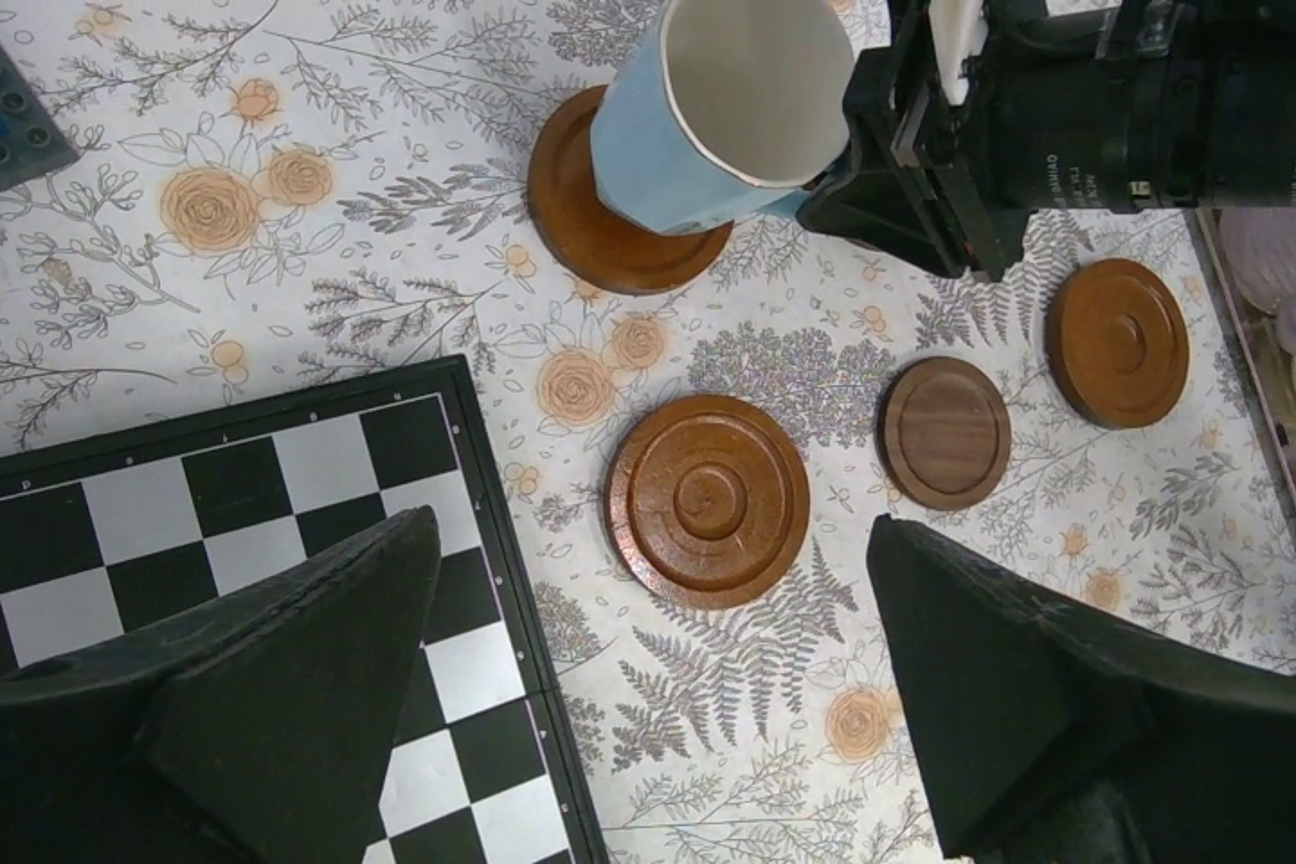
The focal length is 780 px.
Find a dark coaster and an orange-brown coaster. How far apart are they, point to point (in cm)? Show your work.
Dark coaster: pixel (945, 423), depth ≈ 44.7 cm
Orange-brown coaster: pixel (627, 260), depth ≈ 39.0 cm
Gap in the image plane ≈ 19.9 cm
Depth gap = 44.7 - 39.0 = 5.7 cm
Straight-line distance = sqrt(gap in the image plane^2 + depth gap^2) = sqrt(19.9^2 + 5.7^2) = 20.7 cm
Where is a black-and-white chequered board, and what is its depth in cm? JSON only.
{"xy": [71, 540], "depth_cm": 30.1}
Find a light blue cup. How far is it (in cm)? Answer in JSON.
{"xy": [728, 58], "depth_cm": 30.5}
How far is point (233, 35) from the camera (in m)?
0.352
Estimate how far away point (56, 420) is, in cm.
31.9
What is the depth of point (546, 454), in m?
0.381
